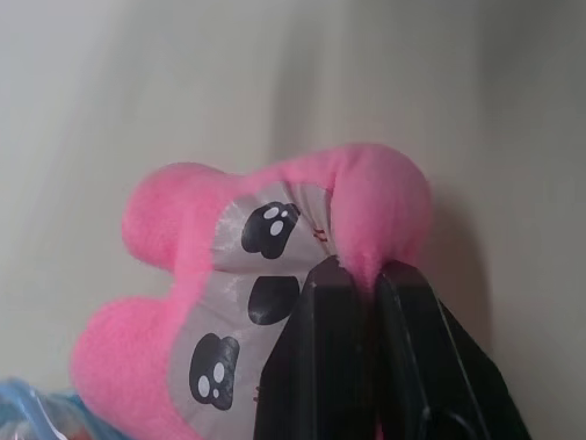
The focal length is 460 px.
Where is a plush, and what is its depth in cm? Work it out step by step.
Position in the image: (166, 367)
Edges: (131, 435), (325, 151)
Size in the image = √((325 - 131)² + (435 - 151)²) = 344 px
True size ≈ 8.9 cm
Depth = focal length · true size / size in the image = 460 · 8.9 / 344 = 11.9 cm
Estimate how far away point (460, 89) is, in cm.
15.6
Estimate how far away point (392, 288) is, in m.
0.076
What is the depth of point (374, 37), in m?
0.189
